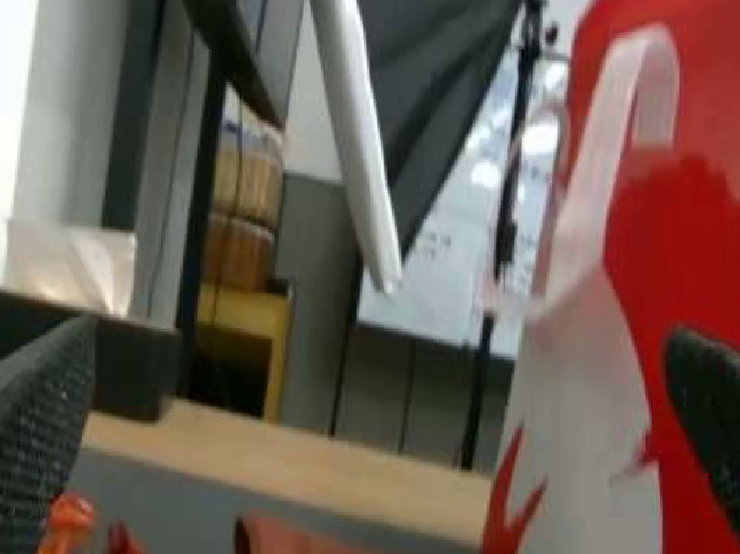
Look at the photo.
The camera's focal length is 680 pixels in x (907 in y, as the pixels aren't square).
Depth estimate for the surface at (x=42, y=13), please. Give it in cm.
Its depth is about 85 centimeters.
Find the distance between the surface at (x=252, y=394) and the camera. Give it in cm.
Around 253 centimeters.
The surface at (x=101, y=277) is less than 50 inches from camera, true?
yes
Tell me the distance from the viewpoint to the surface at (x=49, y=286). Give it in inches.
Maybe 28 inches.
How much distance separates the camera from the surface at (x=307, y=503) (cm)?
58 centimeters.
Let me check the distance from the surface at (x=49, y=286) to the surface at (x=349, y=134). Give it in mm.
That's roughly 455 millimeters.
